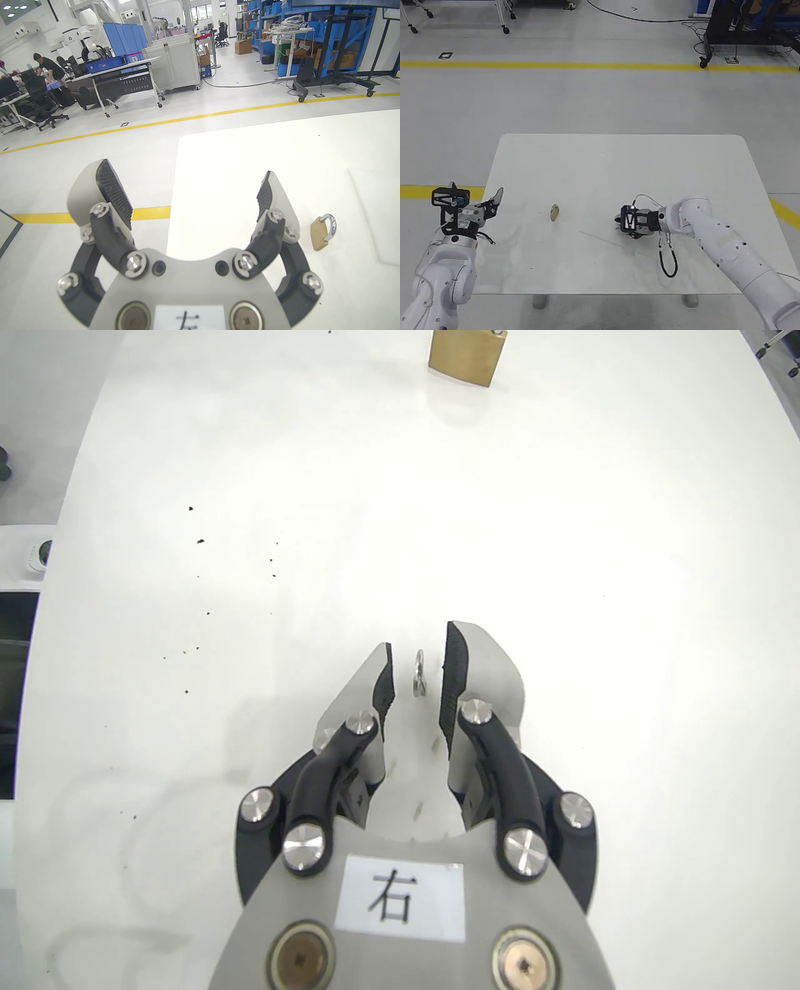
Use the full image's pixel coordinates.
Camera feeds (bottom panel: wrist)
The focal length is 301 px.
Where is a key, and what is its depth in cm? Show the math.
Position in the image: (418, 679)
Opposite edges: (419, 649), (419, 696)
Apparent size = 696 - 649 = 47 px
True size ~ 2.3 cm
Distance from the camera = focal length * true size / apparent size = 301 * 2.3 / 47 = 14.7 cm
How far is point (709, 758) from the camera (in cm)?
14.8
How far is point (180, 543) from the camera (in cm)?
15.5
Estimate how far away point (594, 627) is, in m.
0.158
